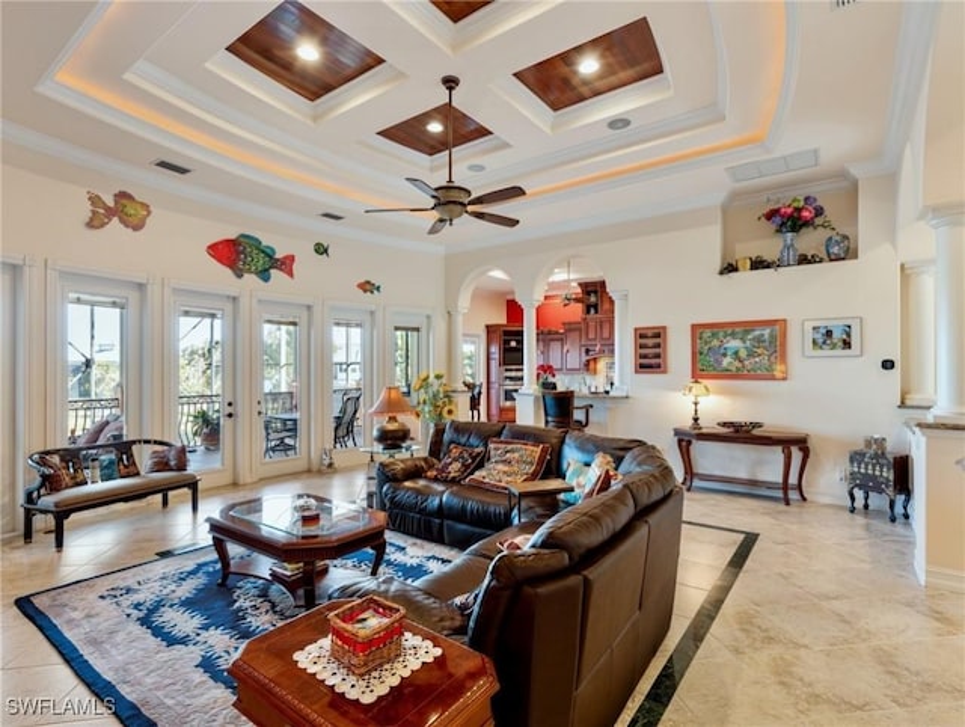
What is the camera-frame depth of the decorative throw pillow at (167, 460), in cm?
485.5
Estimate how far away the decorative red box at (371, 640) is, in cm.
134.2
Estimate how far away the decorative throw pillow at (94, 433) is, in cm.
479.9
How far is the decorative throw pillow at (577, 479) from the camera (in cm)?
351.8
